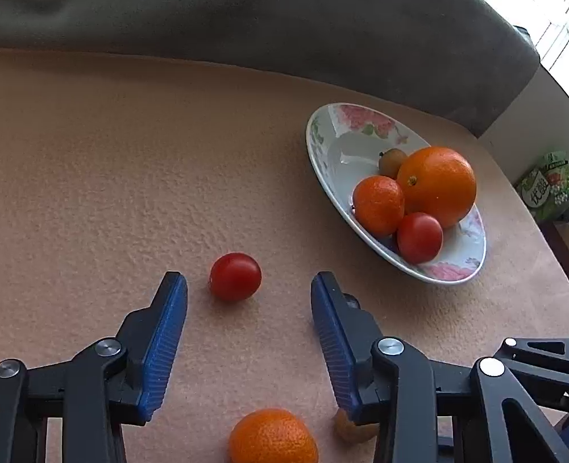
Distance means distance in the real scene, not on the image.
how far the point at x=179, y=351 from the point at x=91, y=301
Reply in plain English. roughly 4.6 centimetres
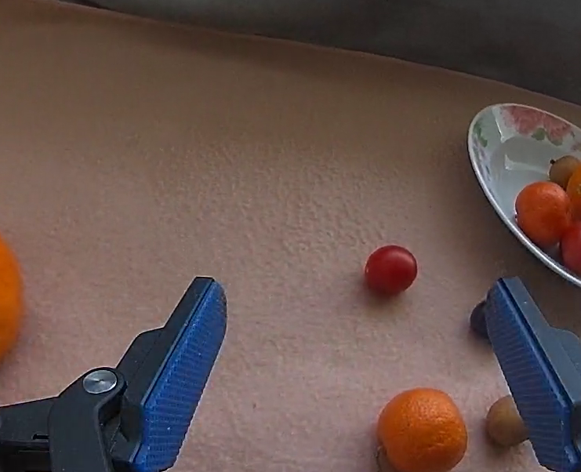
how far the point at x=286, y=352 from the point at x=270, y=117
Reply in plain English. roughly 15.5 centimetres
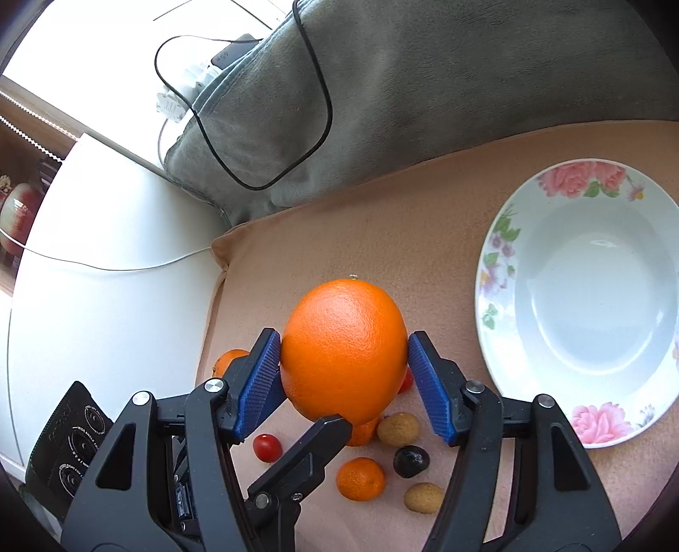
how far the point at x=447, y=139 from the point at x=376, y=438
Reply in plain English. roughly 25.0 centimetres
